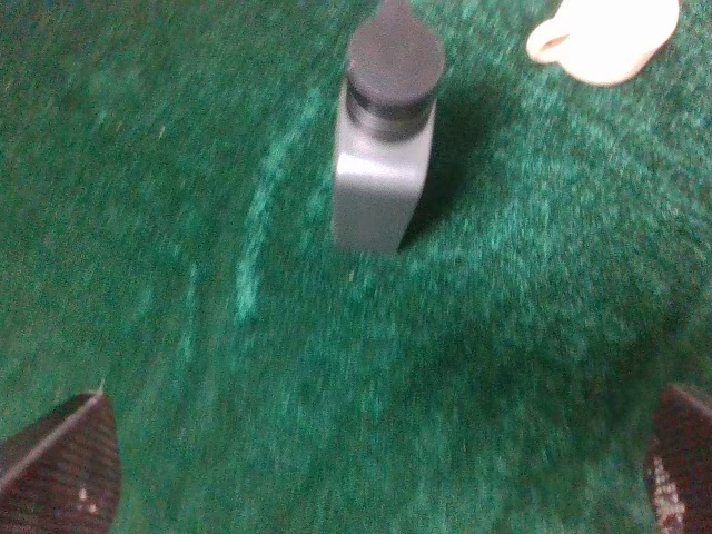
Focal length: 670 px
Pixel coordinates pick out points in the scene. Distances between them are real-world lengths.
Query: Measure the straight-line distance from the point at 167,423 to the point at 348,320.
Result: 83 mm
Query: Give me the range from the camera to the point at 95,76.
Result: 320 mm
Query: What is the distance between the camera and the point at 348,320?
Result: 287 mm
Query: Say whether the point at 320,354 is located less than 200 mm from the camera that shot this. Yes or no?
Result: No
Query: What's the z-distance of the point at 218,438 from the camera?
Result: 266 mm
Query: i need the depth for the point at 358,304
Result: 290 mm
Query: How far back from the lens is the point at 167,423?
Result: 266 mm
